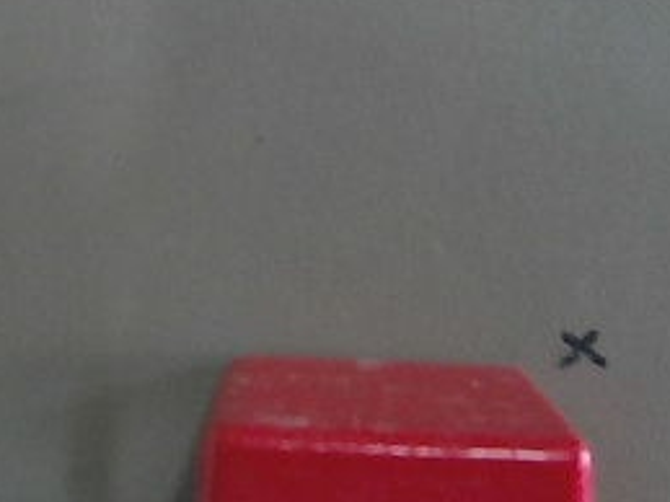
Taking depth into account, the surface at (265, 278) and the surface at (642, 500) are 0.07 m apart.
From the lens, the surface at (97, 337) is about 0.21 m away.
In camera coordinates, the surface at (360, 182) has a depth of 0.20 m.
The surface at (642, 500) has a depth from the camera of 0.21 m.
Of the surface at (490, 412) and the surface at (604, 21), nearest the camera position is the surface at (490, 412).
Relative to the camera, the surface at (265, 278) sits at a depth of 0.21 m.
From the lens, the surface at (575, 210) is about 0.20 m away.
